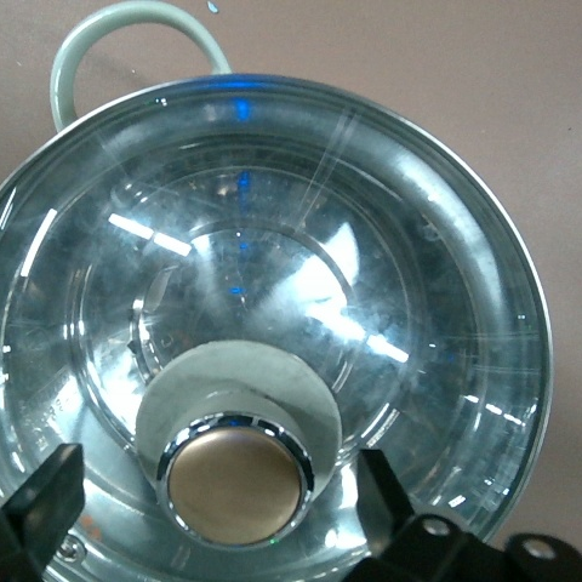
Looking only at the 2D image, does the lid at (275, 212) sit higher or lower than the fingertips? higher
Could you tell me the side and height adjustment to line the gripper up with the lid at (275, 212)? right by 2.0 centimeters and up by 9.4 centimeters
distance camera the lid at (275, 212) approximately 19.3 centimeters
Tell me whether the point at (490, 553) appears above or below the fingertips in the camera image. below
